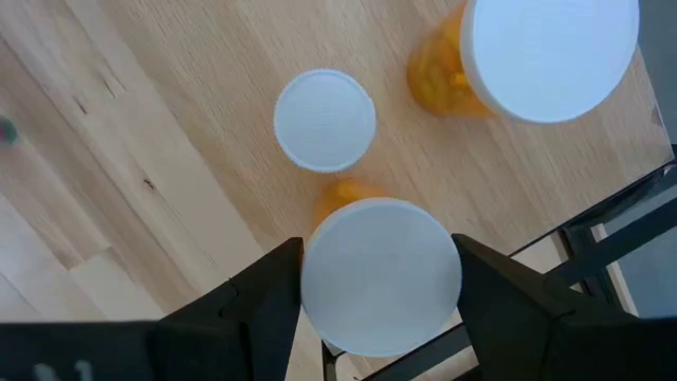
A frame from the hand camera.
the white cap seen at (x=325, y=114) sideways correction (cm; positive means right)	-1.5
